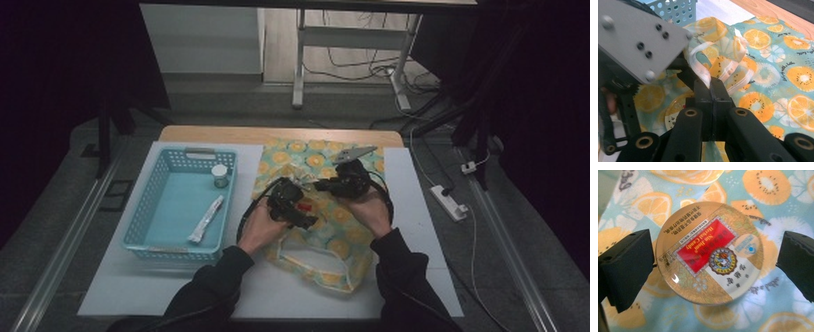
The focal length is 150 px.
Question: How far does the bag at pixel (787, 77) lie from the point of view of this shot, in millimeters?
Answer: 243 millimetres.

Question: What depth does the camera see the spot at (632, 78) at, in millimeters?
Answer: 123 millimetres.

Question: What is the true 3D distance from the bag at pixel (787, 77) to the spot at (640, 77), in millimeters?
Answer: 226 millimetres.

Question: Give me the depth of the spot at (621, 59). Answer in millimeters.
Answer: 90 millimetres.

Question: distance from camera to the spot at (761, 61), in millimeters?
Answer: 260 millimetres.

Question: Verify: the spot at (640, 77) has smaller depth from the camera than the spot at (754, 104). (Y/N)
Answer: Y.

